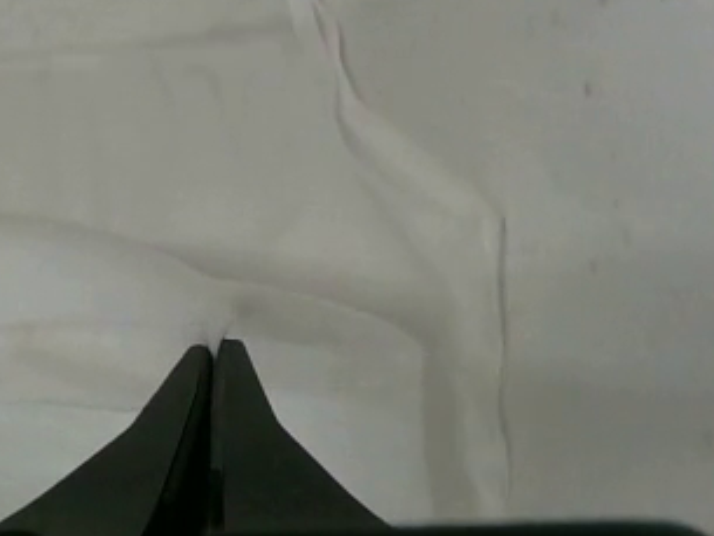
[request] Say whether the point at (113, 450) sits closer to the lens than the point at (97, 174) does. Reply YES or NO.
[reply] YES.
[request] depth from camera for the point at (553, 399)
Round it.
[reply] About 0.26m.
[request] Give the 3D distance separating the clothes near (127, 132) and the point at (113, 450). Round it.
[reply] About 0.24m.
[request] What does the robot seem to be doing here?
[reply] gripping or folding fabric
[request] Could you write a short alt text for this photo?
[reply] A dark two-fingered gripper pinches wrinkled, pale fabric on a light surface.
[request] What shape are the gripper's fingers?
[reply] They are wedge-shaped, narrowing to blunt tips where they meet.
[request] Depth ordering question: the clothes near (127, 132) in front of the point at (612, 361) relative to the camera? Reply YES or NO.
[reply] NO.
